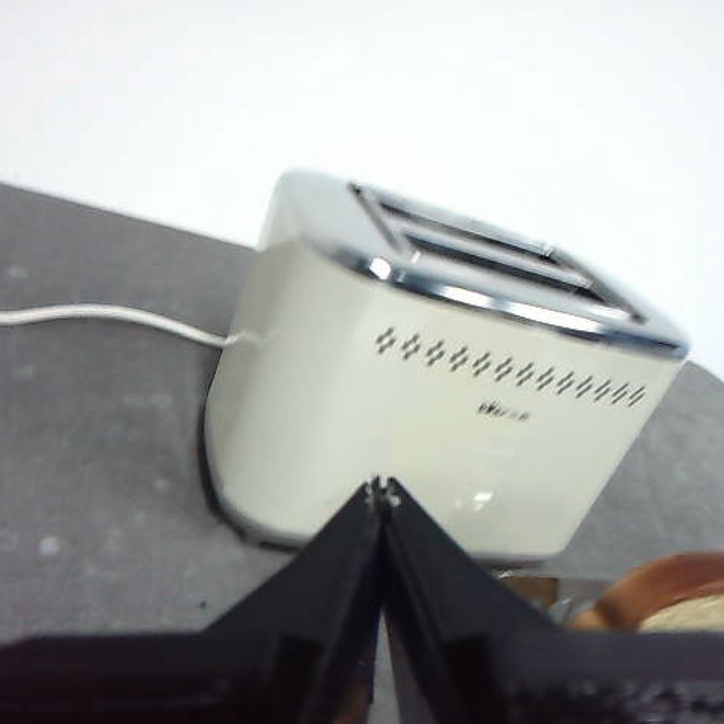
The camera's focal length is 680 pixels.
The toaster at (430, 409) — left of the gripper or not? No.
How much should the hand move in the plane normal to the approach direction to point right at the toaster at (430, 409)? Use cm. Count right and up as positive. (2.5, -7.1)
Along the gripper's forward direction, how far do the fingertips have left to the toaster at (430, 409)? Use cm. 20.0
